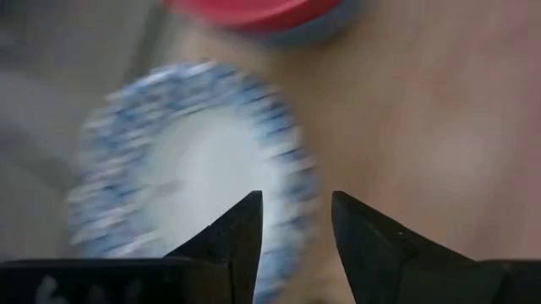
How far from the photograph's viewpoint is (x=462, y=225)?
0.305 metres

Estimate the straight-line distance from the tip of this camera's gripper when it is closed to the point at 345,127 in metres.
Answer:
0.261

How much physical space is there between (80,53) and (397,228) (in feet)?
6.198

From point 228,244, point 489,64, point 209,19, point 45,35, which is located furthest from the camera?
point 45,35

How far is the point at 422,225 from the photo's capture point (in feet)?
1.045

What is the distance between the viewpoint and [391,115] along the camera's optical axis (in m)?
0.333

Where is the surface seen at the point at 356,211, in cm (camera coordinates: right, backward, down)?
(2.6, -8.5, 1.7)

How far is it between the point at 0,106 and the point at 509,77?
248.6 cm

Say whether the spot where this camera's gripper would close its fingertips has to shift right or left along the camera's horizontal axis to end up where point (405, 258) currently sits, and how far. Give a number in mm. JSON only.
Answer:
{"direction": "right", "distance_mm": 18}

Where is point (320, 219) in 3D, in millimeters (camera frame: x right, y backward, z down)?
(62, -358, 84)

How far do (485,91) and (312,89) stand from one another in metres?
0.196

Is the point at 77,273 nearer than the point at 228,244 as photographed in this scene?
Yes

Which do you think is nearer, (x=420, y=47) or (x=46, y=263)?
(x=46, y=263)

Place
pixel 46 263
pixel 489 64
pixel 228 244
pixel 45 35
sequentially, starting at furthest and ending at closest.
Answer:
pixel 45 35, pixel 489 64, pixel 228 244, pixel 46 263

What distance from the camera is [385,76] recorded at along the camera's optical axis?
0.337 meters

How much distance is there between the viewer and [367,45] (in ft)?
1.132

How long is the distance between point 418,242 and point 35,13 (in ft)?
7.702

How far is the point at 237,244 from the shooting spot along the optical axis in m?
0.064

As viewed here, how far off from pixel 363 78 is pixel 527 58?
0.168 meters

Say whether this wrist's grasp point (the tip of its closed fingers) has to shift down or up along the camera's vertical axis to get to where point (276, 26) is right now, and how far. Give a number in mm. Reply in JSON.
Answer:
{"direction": "up", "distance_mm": 86}

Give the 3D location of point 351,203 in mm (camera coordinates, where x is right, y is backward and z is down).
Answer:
(26, -91, 16)

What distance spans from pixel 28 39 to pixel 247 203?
2.293 m

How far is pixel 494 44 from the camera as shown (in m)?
0.300

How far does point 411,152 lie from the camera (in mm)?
325

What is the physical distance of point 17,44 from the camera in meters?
1.704

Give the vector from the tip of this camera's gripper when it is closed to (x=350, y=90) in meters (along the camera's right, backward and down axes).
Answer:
(0.089, -0.241, -0.101)
